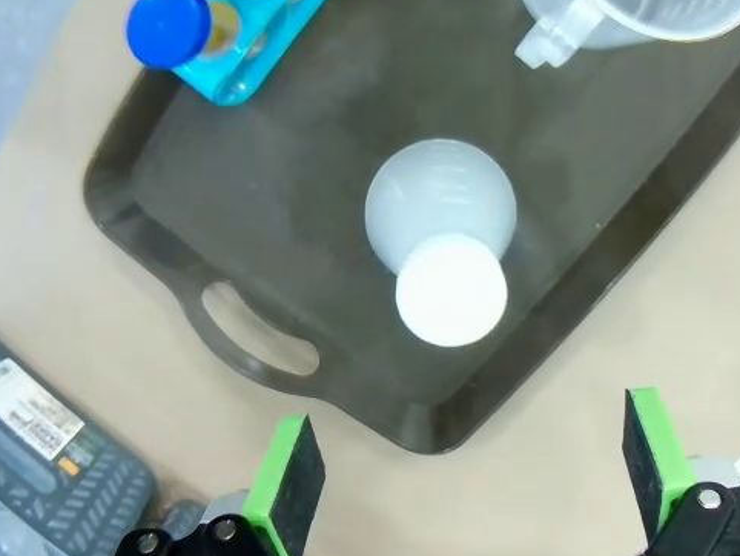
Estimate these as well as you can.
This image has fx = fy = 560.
What is the depth separation between the white flask @ column 442, row 234 and the turquoise rack @ column 260, row 57, the farther of the two? Reply in plain English.
7.9cm more distance.

